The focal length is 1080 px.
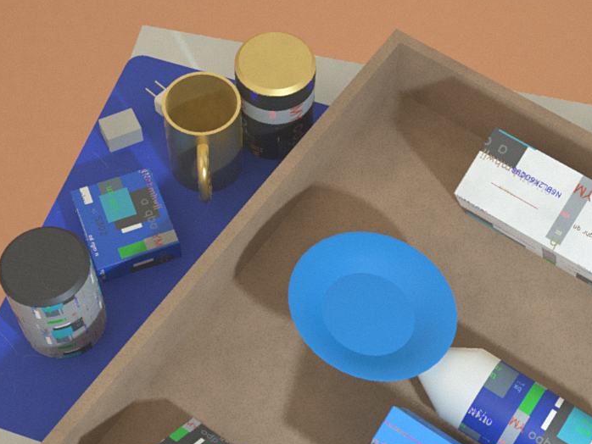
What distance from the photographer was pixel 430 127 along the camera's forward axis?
1.072m

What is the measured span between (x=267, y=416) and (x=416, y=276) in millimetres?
174

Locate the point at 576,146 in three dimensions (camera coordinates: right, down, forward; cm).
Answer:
(25.6, -6.9, 99.1)

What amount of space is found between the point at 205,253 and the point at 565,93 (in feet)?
3.911

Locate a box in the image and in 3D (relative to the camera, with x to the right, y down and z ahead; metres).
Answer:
(125, 224), at (-0.154, 0.003, 0.980)

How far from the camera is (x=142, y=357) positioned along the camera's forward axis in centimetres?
88.2

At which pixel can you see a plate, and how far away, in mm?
(372,306), 907 mm

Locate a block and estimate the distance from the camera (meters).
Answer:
(120, 130), 1.042 meters

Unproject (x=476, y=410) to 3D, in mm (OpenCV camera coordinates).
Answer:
(143, 150, 859)

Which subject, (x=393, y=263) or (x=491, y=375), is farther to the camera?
(x=393, y=263)

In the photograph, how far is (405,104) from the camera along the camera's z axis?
3.563 feet

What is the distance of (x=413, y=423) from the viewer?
80.4 cm

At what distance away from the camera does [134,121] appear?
1.047 metres

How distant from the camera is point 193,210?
1.022 metres

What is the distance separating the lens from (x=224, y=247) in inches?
36.07

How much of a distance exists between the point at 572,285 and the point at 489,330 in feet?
0.299

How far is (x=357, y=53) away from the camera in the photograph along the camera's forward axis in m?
1.973

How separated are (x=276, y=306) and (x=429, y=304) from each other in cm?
14.2

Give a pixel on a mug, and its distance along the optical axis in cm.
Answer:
[209, 150], 97.2 cm
